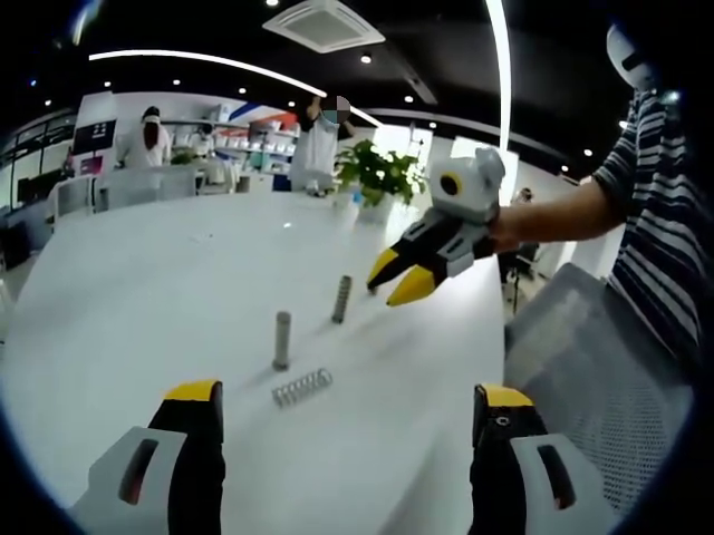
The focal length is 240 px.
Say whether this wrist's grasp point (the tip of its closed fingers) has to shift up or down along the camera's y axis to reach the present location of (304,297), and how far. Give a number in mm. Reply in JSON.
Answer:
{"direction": "up", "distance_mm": 30}

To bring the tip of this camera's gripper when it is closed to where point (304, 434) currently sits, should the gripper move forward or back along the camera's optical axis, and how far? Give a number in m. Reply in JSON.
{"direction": "forward", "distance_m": 0.030}

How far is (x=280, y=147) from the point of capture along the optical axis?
4.265m

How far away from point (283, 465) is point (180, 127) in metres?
5.279

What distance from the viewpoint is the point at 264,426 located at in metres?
0.142

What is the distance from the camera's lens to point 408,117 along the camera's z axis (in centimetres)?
449.1

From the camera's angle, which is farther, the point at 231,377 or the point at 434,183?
the point at 434,183

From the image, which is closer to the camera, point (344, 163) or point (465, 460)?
point (465, 460)

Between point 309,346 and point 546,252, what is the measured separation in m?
4.746

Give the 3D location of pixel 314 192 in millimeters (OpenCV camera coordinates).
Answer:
(-235, -504, 1336)

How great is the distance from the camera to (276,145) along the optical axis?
13.719 feet

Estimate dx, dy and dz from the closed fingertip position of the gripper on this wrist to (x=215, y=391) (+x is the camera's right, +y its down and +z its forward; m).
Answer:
(-0.064, -0.008, -0.034)

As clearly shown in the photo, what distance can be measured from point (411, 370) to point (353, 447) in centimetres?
11.1

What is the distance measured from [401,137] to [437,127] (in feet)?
3.148

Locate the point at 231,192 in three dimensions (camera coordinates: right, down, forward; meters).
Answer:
(-1.494, -1.034, 2.490)

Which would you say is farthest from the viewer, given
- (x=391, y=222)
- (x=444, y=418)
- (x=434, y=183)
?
(x=391, y=222)

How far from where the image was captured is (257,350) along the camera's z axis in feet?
0.696

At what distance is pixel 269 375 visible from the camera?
189 mm

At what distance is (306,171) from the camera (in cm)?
130.6

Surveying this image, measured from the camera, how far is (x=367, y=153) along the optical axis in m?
0.851

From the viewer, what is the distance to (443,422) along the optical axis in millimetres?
172

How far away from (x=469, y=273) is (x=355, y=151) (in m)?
0.666

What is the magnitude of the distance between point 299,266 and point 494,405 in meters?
0.372

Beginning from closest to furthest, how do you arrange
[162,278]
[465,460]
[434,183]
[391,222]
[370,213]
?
[465,460] → [434,183] → [162,278] → [370,213] → [391,222]

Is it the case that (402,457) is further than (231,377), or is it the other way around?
(231,377)

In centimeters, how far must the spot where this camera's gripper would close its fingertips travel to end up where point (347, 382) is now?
9.6

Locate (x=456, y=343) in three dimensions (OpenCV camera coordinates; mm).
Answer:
(139, 90, 287)
